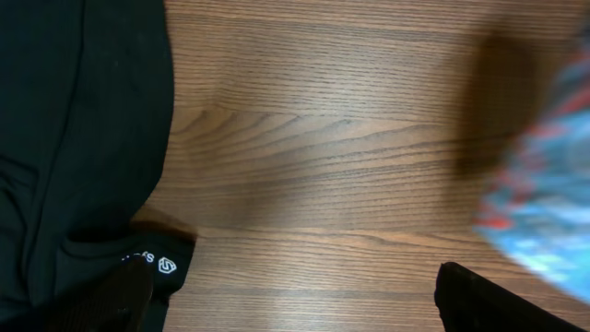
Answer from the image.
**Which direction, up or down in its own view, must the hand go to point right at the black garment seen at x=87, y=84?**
Up.

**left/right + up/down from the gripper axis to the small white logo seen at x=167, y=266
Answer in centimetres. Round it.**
Left: 13 centimetres; down: 16 centimetres.

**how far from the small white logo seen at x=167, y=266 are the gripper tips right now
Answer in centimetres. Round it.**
26 centimetres.

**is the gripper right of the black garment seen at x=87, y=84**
Yes.

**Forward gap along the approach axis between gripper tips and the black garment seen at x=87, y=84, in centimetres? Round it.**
21 centimetres.

